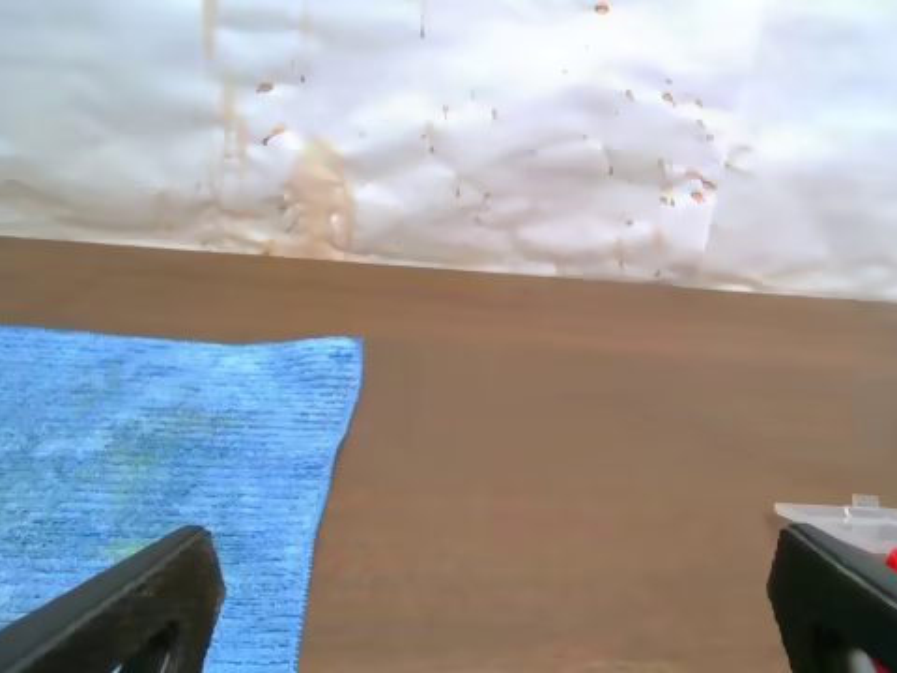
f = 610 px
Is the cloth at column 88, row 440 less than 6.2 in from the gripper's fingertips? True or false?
false
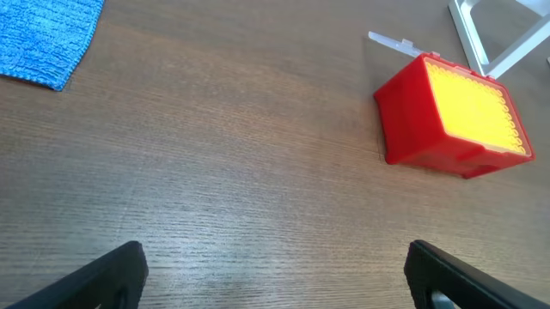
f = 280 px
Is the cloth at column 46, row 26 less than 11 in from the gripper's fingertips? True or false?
true
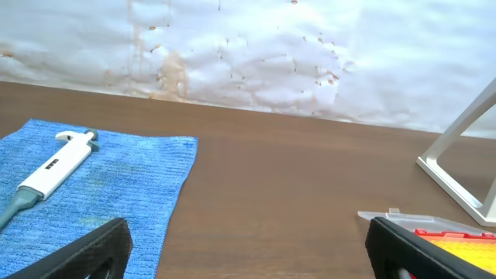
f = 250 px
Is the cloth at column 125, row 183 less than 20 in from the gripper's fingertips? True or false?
true
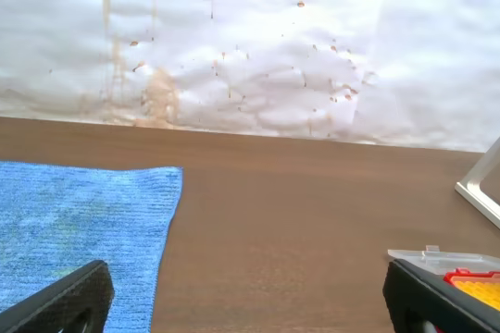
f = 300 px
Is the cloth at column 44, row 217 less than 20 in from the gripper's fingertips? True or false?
true
